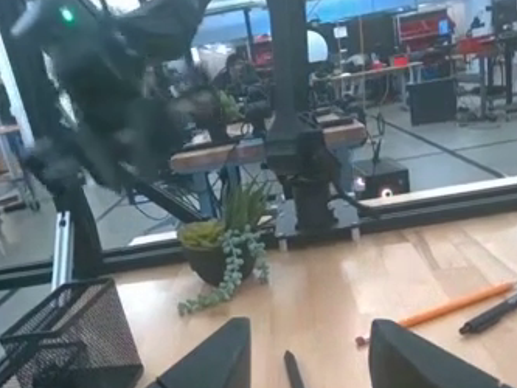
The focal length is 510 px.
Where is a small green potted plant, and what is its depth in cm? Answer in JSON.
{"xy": [219, 241], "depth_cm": 62.8}
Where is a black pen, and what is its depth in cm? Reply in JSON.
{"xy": [492, 314], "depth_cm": 46.1}
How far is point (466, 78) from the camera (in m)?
4.406
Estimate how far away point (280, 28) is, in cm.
66.4
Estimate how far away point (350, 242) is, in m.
0.728
